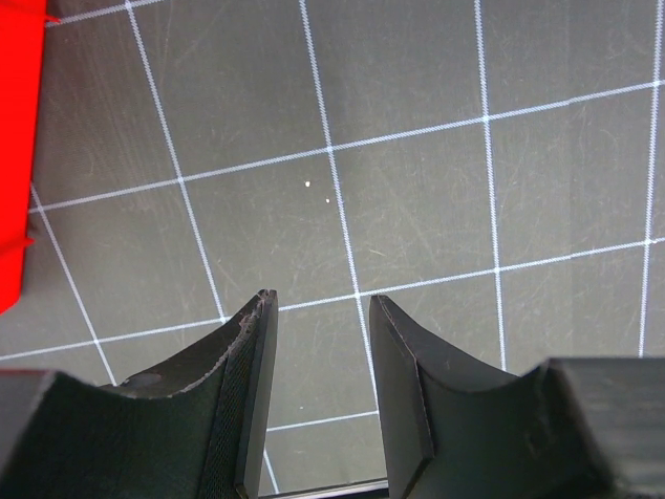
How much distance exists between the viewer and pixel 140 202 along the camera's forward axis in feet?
0.94

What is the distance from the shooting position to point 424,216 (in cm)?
29.0

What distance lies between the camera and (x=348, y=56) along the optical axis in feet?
0.84

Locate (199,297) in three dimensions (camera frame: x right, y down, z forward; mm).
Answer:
(-100, 36, 310)

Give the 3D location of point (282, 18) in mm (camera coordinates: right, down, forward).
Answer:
(-31, -142, 251)

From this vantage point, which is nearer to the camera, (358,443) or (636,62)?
(636,62)

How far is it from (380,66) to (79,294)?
0.27 m

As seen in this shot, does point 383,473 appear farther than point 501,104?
Yes

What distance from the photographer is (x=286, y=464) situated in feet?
1.18

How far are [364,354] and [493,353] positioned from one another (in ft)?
0.34

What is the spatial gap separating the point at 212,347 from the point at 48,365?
32.0cm

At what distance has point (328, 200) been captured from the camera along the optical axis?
0.940 feet

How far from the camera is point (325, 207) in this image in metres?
0.29

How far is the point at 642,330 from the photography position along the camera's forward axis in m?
0.32

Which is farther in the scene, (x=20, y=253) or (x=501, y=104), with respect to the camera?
(x=20, y=253)

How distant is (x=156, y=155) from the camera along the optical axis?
277mm
